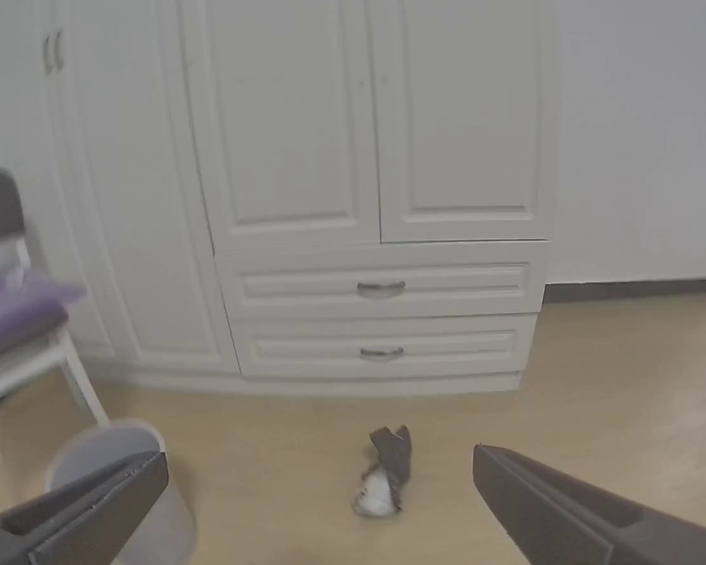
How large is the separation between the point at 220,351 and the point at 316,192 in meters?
0.520

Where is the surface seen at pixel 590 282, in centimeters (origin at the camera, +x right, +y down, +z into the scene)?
(106.9, -0.5, 132.4)

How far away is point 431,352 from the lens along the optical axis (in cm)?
83.6

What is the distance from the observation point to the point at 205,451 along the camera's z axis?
0.726 meters

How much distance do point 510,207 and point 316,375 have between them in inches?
25.22

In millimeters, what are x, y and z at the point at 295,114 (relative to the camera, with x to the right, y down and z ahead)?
(-112, -347, 631)

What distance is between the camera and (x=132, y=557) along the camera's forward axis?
0.380 m

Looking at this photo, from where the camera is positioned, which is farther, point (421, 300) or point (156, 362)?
point (156, 362)

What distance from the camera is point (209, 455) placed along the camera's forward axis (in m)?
0.716

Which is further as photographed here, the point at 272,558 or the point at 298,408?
the point at 298,408

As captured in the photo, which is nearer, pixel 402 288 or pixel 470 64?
pixel 470 64

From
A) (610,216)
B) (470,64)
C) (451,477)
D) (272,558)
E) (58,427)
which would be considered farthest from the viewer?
(610,216)

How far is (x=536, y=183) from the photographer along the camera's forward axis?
0.665 meters

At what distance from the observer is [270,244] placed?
2.428 ft

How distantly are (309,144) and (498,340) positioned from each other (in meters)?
0.655

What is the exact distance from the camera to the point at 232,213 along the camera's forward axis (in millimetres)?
717

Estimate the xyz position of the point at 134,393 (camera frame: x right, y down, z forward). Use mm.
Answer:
(-725, 374, 919)

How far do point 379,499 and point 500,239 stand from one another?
1.944 feet

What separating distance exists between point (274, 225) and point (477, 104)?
0.505 m

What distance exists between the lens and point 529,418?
0.795m

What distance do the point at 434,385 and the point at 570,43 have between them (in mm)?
1323

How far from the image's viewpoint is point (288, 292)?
78.4cm

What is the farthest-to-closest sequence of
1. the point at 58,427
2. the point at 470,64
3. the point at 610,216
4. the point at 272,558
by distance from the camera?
the point at 610,216, the point at 58,427, the point at 470,64, the point at 272,558
